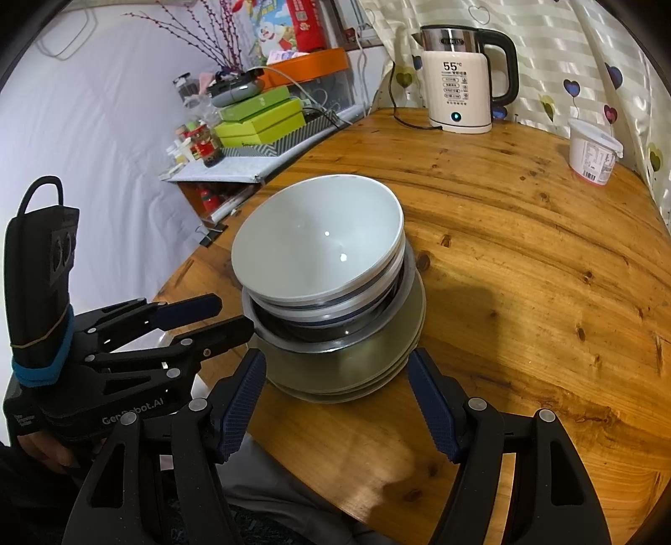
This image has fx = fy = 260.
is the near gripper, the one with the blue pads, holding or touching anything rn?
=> No, its jaws are open and nothing is gripped between them.
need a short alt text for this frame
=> Open gripper jaws in front of a stack of dishes on a wooden table, with an electric kettle behind.
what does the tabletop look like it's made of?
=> It looks like varnished wood with visible grain and knots.
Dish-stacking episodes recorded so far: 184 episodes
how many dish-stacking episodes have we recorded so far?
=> We have recorded 184 episodes so far.
Can you tell how far the point at 460,119 is from the camera in mm? A rough figure will do.
=> 388 mm
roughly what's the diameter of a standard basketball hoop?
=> About 46 cm (18 inches)
From where this photo was taken, how far away is the point at 300,289 in mm? A rough figure will do.
=> 190 mm
